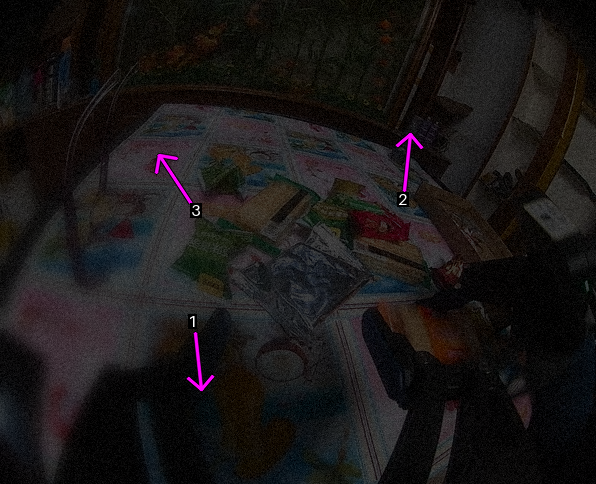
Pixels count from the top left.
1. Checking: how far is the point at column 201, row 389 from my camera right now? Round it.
3 inches
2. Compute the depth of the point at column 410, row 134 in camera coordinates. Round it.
20 inches
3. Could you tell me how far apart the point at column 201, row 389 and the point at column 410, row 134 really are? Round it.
26 inches
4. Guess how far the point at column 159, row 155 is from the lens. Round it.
10 inches
